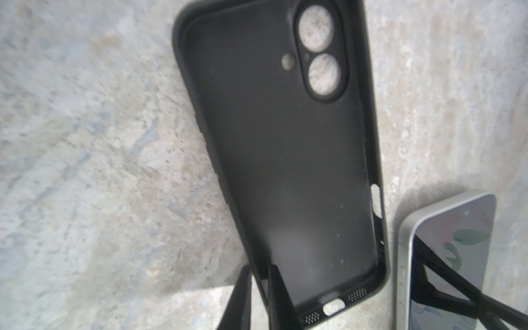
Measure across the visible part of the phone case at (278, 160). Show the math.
Real size: about 8.5 cm
Edge pixels: (214, 168), (378, 150)
Size in the image = sqrt((378 - 214)^2 + (168 - 150)^2) = 165 px
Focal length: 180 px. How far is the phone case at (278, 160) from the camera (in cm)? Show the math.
Distance from the camera = focal length * real size / size in the image = 180 * 8.5 / 165 = 9.3 cm
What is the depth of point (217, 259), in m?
0.092
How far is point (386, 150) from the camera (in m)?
0.103
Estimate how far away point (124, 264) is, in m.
0.082
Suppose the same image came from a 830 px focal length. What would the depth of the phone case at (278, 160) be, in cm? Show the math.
Distance from the camera = focal length * real size / size in the image = 830 * 8.5 / 165 = 42.8 cm
